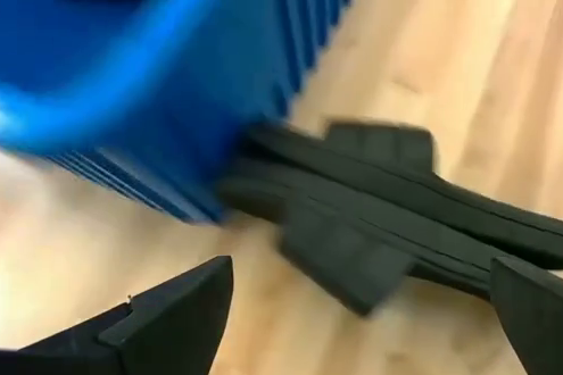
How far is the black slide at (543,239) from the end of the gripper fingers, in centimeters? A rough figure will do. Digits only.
18

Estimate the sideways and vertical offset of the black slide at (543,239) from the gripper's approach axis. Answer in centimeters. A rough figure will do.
13 to the right; 4 down

